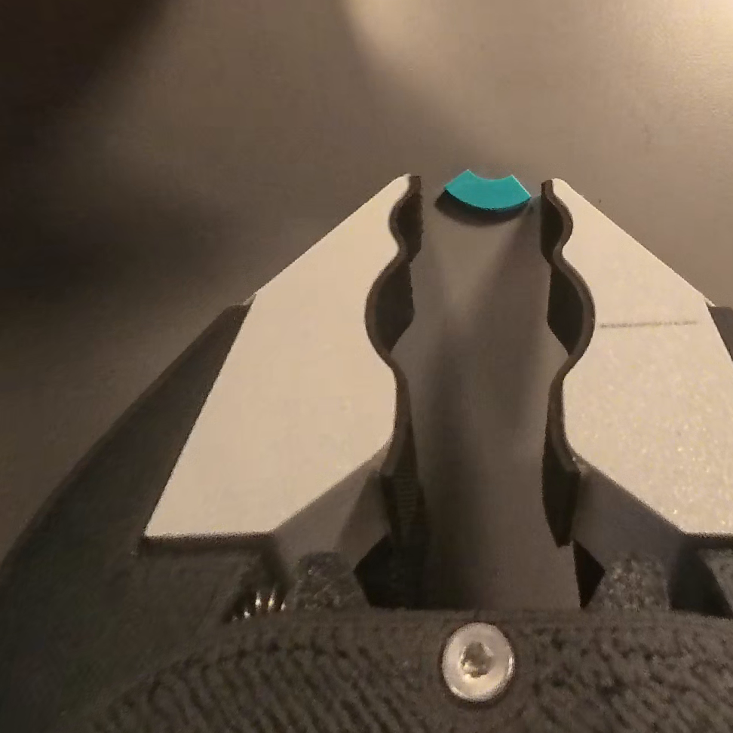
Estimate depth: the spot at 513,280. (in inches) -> Close to 5.7 in.
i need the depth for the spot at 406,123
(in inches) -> 6.0 in or so.
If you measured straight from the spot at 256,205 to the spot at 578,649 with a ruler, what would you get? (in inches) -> The distance is about 5.1 in.
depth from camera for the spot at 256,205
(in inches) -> The spot at 256,205 sits about 6.2 in away.
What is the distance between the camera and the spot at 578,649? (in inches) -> Somewhere near 2.1 in.
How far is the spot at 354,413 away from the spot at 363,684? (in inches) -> It comes to 1.3 in.
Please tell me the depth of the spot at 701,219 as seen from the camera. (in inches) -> That's 5.4 in.
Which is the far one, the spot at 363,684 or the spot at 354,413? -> The spot at 354,413 is the more distant one.
